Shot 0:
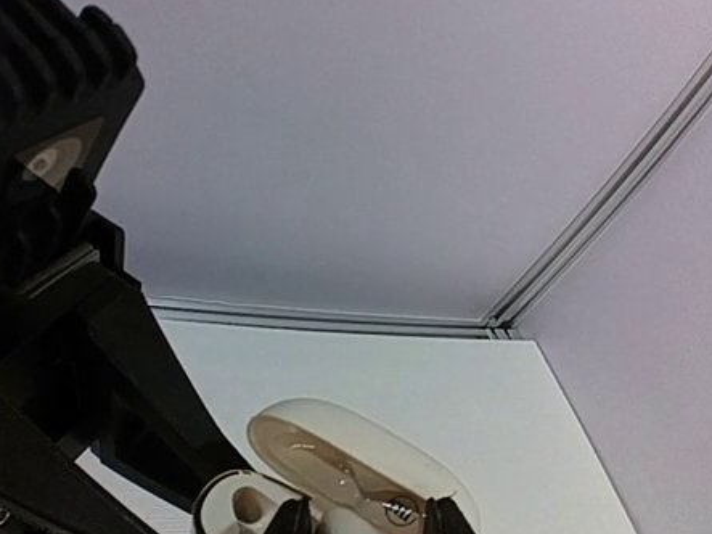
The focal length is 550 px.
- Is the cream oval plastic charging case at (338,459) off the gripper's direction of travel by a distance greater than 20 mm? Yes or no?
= No
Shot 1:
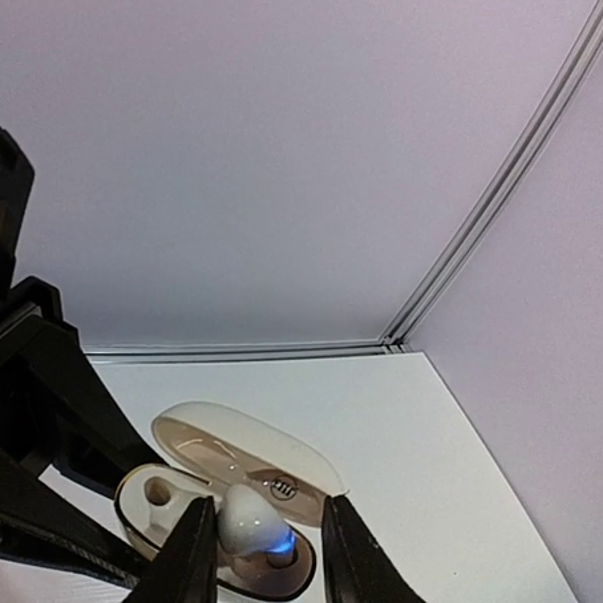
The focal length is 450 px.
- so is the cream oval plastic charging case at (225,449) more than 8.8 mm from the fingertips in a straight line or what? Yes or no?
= Yes
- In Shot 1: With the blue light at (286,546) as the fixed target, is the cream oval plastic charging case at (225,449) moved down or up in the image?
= down
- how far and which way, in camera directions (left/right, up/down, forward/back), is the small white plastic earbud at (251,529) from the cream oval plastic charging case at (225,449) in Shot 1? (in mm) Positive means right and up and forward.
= (7, -13, -17)
